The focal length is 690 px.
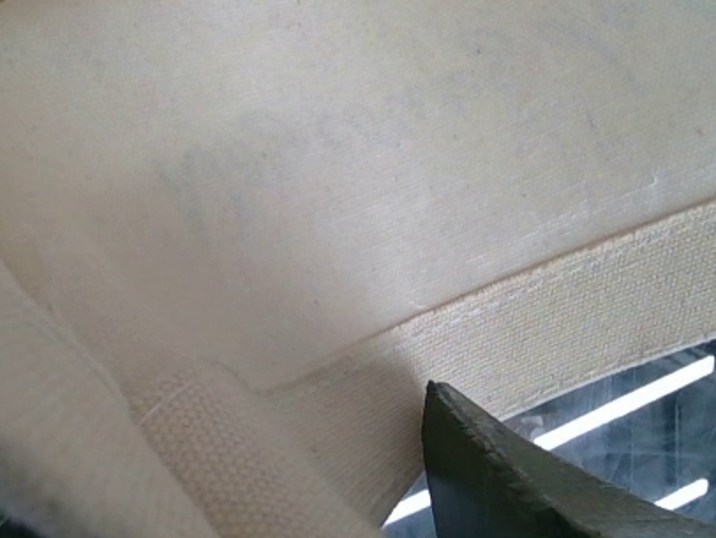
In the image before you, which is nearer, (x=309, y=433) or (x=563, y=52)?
(x=309, y=433)

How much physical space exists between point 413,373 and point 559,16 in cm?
8.8

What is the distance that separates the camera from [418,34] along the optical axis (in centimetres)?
16.3

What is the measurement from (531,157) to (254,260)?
2.62 inches

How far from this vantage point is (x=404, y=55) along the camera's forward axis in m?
0.16

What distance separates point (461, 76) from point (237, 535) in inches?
4.51

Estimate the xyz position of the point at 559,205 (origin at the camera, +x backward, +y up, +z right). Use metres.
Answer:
(-0.161, 0.014, 0.045)

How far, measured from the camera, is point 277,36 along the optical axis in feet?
0.53

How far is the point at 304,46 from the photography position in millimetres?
162

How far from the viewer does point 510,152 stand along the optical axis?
16.1 cm

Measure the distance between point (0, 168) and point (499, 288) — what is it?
118 millimetres

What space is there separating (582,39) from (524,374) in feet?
0.25

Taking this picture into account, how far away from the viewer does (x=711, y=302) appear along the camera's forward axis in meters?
0.16

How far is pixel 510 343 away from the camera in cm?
15.7

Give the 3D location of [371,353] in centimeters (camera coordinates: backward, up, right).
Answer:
(-15.3, -1.9, 0.3)

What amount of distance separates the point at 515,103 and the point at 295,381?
0.263 ft

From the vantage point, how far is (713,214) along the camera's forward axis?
162 mm

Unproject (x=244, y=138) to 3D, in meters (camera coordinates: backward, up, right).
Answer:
(-0.159, 0.030, -0.026)

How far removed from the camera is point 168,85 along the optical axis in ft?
0.52
